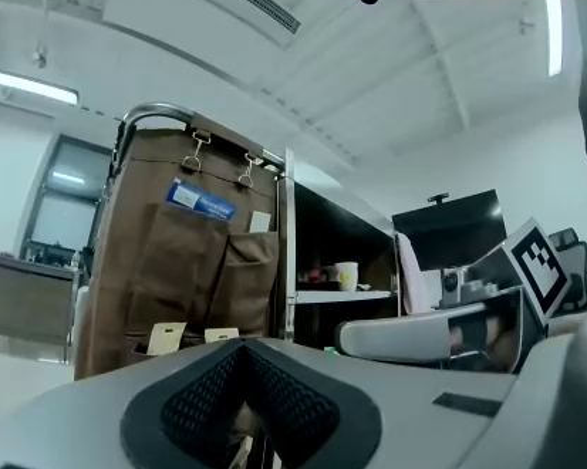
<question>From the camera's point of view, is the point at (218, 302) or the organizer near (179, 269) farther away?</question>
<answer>the point at (218, 302)</answer>
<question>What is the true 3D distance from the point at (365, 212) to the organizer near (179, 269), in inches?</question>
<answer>26.5in</answer>
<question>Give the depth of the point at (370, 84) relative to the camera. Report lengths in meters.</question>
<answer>2.272m</answer>
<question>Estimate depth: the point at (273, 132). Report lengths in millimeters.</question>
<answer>2812mm</answer>
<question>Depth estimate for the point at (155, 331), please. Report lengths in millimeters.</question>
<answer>209mm</answer>
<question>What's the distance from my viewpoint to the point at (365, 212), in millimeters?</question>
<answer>772mm</answer>
